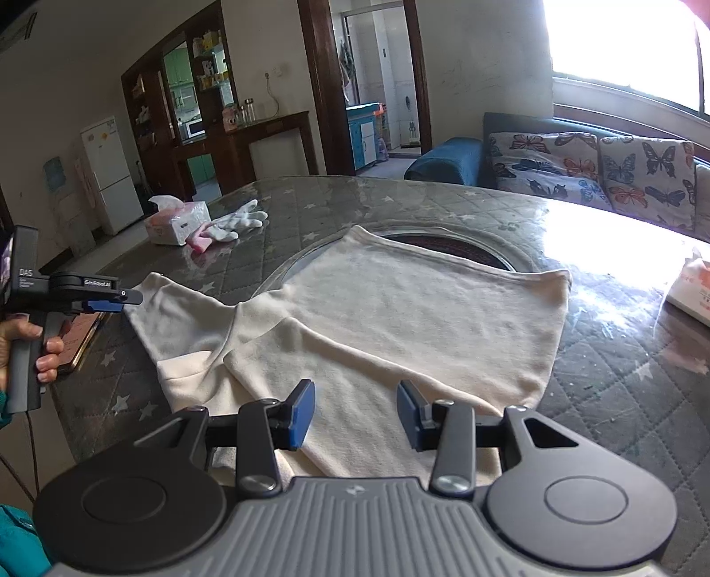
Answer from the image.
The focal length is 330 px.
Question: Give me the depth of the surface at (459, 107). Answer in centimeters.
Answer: around 165.7 cm

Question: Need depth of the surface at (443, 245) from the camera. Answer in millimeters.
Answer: around 402 mm

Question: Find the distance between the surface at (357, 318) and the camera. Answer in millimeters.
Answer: around 307 mm

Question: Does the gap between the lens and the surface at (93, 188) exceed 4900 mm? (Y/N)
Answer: N

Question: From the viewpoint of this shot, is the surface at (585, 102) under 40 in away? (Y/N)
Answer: N

